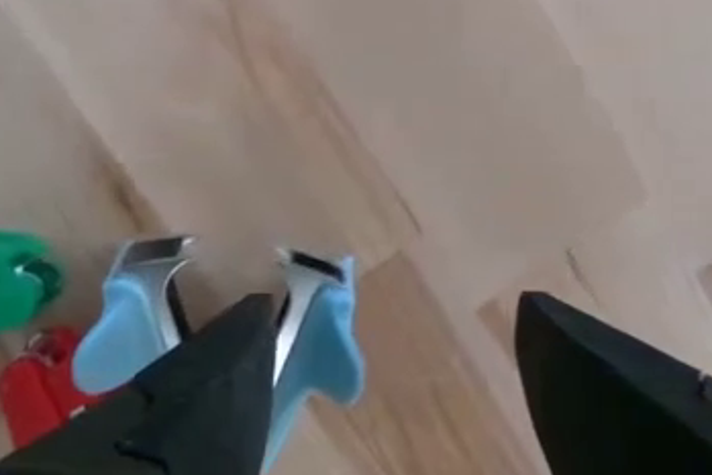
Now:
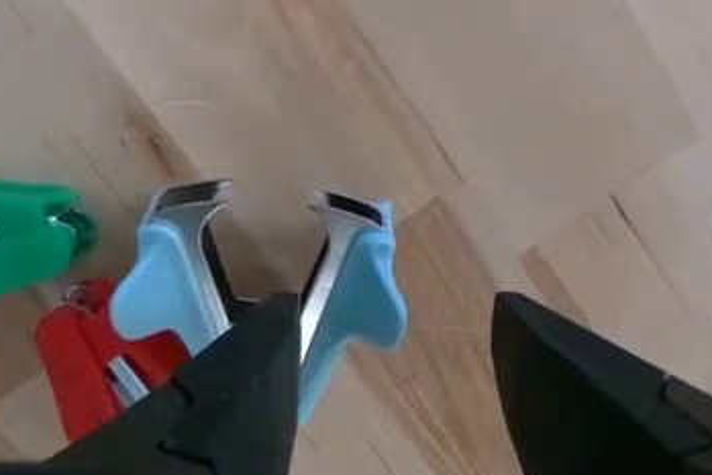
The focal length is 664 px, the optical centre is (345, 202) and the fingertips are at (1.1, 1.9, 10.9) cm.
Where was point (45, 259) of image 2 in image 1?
[10, 309]
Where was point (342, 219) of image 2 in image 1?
[304, 275]
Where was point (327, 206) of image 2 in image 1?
[290, 263]
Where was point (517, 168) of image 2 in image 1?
[475, 223]
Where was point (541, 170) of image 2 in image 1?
[499, 225]
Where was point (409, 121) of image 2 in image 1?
[371, 178]
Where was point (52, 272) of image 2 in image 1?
[16, 321]
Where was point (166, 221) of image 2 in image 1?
[132, 276]
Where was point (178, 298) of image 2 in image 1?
[142, 351]
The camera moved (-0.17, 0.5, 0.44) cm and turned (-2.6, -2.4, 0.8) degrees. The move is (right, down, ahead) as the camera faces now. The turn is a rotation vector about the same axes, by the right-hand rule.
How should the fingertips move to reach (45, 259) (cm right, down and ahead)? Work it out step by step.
Same point in image 1: (10, 309)
Lens distortion: small
Corrected for the turn = (10, 309) rotated by (2.6, 2.4, -0.8) degrees = (47, 281)
Parallax in y = 281 - 259 = 22 px
Pixels from centre = 281 - 202 = 79 px
Depth = (focal length × move down - pixels from centre × move ahead) / parallax = (664 × 0.5 - 79 × 0.44) / 22 = (332 - 34.76) / 22 = 297.24 / 22 = 13.5 cm
Right of the camera = (x - centre x) × depth / focal length = (45 - 345) × 13.5 / 664 = -6.1 cm
Down from the camera = (y - centre y) × depth / focal length = (259 - 202) × 13.5 / 664 = 1.2 cm
Offset = (right, down, depth) - fingertips = (-6.1, 1.2, 13.5) - (1.1, 1.9, 10.9) = (-7.2, -0.7, 2.6) cm
Between the fingers? no
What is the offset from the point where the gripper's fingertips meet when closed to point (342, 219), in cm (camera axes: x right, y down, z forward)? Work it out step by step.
Same point in image 1: (304, 275)
Lens distortion: small
Corrected for the turn = (304, 275) rotated by (2.6, 2.4, -0.8) degrees = (333, 245)
Parallax in y = 245 - 219 = 26 px
Pixels from centre = 245 - 202 = 43 px
Depth = (focal length × move down - pixels from centre × move ahead) / parallax = (664 × 0.5 - 43 × 0.44) / 26 = (332 - 18.92) / 26 = 313.08 / 26 = 12.0 cm
Right of the camera = (x - centre x) × depth / focal length = (342 - 345) × 12.0 / 664 = -0.1 cm
Down from the camera = (y - centre y) × depth / focal length = (219 - 202) × 12.0 / 664 = 0.3 cm
Offset = (right, down, depth) - fingertips = (-0.1, 0.3, 12.0) - (1.1, 1.9, 10.9) = (-1.2, -1.6, 1.1) cm
Between the fingers? no
